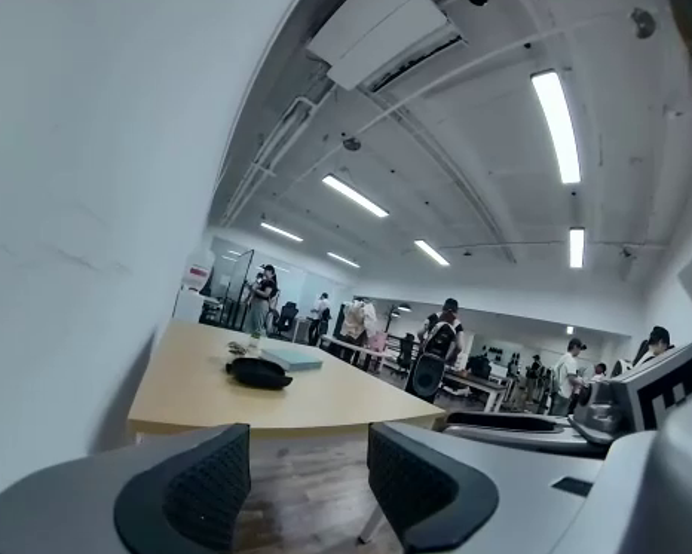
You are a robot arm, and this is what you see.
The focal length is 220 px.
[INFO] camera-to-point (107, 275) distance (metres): 0.23
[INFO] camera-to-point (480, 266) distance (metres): 5.69
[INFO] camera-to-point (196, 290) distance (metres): 2.20
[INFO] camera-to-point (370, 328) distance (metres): 2.85
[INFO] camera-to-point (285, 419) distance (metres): 0.40
